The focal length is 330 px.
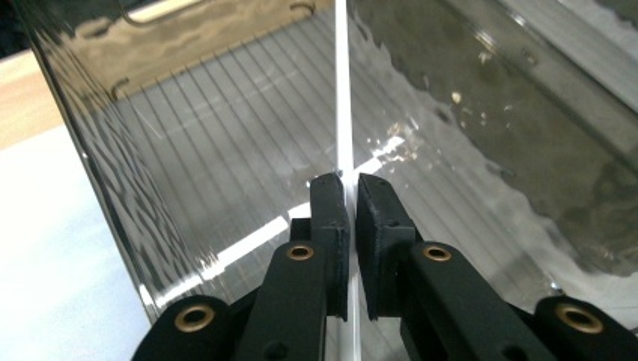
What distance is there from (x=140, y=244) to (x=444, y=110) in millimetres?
162

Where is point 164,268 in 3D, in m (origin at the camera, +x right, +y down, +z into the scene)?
(-0.049, 0.028, 0.102)

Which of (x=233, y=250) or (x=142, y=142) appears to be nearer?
(x=233, y=250)

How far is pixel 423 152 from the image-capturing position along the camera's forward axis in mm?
197

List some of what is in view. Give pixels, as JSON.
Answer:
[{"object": "white chopstick", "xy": [342, 113]}]

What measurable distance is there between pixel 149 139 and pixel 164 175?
28mm

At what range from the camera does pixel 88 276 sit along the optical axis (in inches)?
6.55

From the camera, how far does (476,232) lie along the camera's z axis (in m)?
0.179

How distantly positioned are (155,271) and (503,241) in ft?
0.555

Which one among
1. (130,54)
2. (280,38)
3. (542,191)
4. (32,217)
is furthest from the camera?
(280,38)

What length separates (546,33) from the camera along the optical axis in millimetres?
241

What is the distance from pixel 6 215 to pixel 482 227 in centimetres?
26.0

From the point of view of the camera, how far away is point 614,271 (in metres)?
0.168

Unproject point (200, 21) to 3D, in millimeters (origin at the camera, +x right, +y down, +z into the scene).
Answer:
(-77, -104, 212)

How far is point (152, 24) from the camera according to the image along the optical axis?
200 mm

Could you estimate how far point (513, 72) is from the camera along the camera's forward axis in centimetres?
13.3

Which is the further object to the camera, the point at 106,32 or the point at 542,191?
the point at 106,32

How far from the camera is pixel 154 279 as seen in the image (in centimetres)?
10.0
